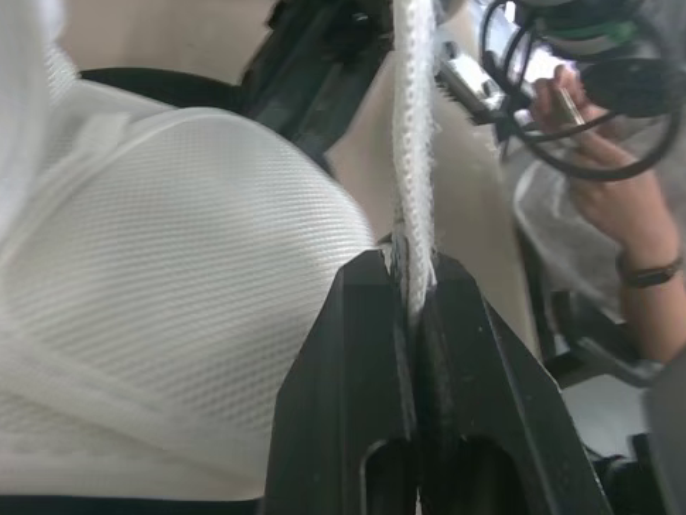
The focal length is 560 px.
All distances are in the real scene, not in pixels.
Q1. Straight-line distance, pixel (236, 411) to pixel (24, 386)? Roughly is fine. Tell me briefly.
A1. I get 30 millimeters.

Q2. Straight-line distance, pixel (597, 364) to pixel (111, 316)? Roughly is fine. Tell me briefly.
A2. I get 792 millimeters.

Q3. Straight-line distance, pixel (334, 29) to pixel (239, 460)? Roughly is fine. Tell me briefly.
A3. I get 127 millimeters.

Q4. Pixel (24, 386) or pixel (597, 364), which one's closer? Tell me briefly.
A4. Pretty sure it's pixel (24, 386).

